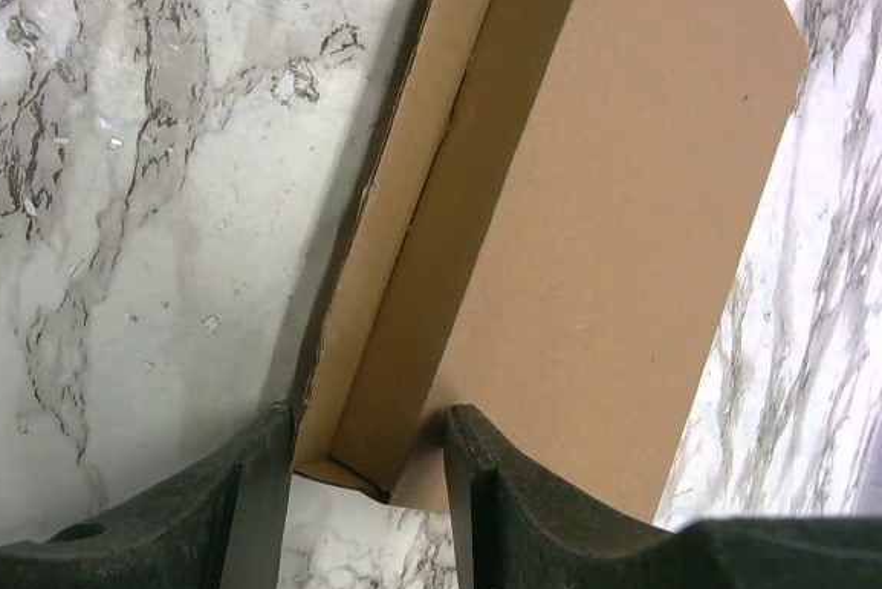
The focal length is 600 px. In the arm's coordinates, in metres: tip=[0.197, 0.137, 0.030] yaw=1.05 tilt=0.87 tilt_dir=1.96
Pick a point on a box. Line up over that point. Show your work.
Box: at (548, 292)
Spot straight below the gripper: (360, 411)
Offset right in the picture ≈ 0.050 m
Offset up in the picture ≈ 0.027 m
Picture right, in the arm's axes = (cos(yaw), sin(yaw)) = (cos(1.05), sin(1.05)) = (0.498, 0.867)
Picture up, in the arm's axes = (-sin(yaw), cos(yaw)) = (-0.867, 0.498)
Move = offset right × picture right + offset up × picture up = 0.050 × (0.498, 0.867) + 0.027 × (-0.867, 0.498) = (0.001, 0.057) m
New position = tip + move = (0.197, 0.137) + (0.001, 0.057) = (0.198, 0.194) m
Distance to move = √(0.001² + 0.057²) = 0.057 m
Lined up before the move (within 0.02 m)? 0.057 ≥ 0.02, so no
